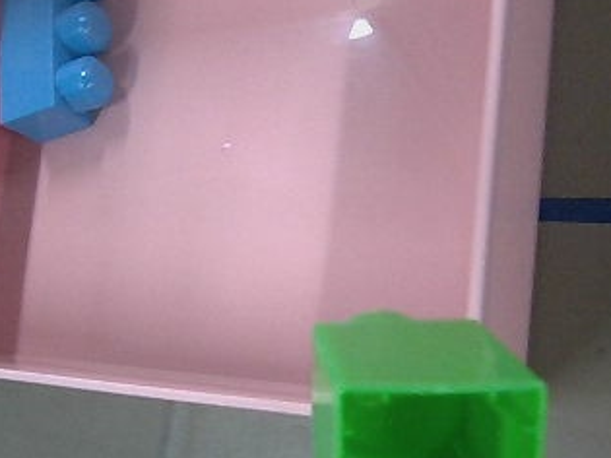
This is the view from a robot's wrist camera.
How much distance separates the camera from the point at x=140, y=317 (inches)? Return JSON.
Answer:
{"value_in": 18}
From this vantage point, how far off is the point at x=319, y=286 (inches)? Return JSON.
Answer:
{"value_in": 16}
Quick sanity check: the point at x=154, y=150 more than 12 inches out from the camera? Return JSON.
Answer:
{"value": true}
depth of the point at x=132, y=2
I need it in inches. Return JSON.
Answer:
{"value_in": 20}
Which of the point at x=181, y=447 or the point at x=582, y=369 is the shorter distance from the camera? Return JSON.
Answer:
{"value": "point at x=582, y=369"}
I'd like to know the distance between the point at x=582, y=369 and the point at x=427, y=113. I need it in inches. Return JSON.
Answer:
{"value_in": 5}
